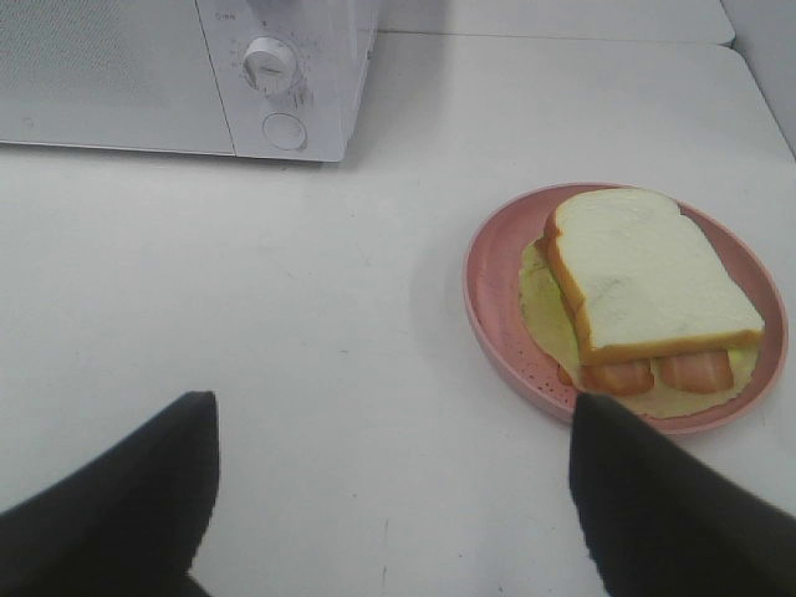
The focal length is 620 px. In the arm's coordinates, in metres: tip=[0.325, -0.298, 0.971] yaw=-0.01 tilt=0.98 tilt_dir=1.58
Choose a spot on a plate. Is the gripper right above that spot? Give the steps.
Plate: at (490, 312)
Going straight down, the gripper lands: below the picture
Gap right in the picture ~ 0.065 m
Gap up in the picture ~ 0.184 m
Picture right, in the arm's axes = (cos(yaw), sin(yaw)) = (cos(-0.01), sin(-0.01)) = (1.000, -0.010)
Picture up, in the arm's axes = (-sin(yaw), cos(yaw)) = (0.010, 1.000)
Move = gap right * picture right + gap up * picture up = 0.065 * (1.000, -0.010) + 0.184 * (0.010, 1.000) = (0.067, 0.183) m
New position = tip + move = (0.325, -0.298) + (0.067, 0.183) = (0.392, -0.115) m
Distance to move = sqrt(0.067**2 + 0.183**2) = 0.195 m
Lined up (within 0.02 m)? 0.195 >= 0.02, so no
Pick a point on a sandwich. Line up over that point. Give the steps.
Sandwich: at (648, 291)
Going straight down, the gripper lands: below the picture
Gap right in the picture ~ 0.155 m
Gap up in the picture ~ 0.171 m
Picture right, in the arm's axes = (cos(yaw), sin(yaw)) = (cos(-0.01), sin(-0.01)) = (1.000, -0.010)
Picture up, in the arm's axes = (-sin(yaw), cos(yaw)) = (0.010, 1.000)
Move = gap right * picture right + gap up * picture up = 0.155 * (1.000, -0.010) + 0.171 * (0.010, 1.000) = (0.157, 0.169) m
New position = tip + move = (0.325, -0.298) + (0.157, 0.169) = (0.482, -0.129) m
Distance to move = sqrt(0.157**2 + 0.169**2) = 0.231 m
Already lined up (within 0.02 m)? 0.231 >= 0.02, so no
